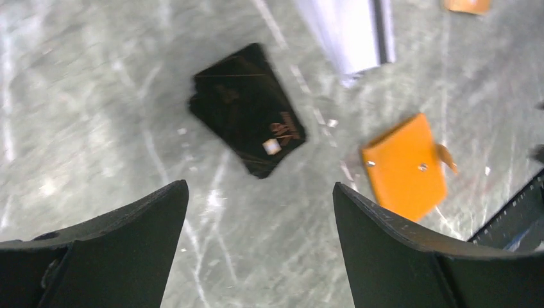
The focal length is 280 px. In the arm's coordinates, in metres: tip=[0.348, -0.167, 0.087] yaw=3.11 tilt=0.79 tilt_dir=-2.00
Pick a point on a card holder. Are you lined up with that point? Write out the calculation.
Card holder: pixel (403, 155)
Going straight down, the gripper lands at: (228, 162)
Error right in the picture ≈ 0.168 m
Error up in the picture ≈ -0.001 m
Picture right, in the arm's axes = (cos(yaw), sin(yaw)) = (cos(3.11), sin(3.11)) = (-1.000, 0.032)
Picture up, in the arm's axes = (-sin(yaw), cos(yaw)) = (-0.032, -1.000)
Move = error right × picture right + error up × picture up = 0.168 × (-1.000, 0.032) + (-0.001) × (-0.032, -1.000) = (-0.168, 0.006) m
Target = tip + move = (0.348, -0.167) + (-0.168, 0.006) = (0.180, -0.161) m
Length of the move = √((-0.168)² + 0.006²) = 0.168 m
Lined up (within 0.02 m)? 0.168 ≥ 0.02, so no
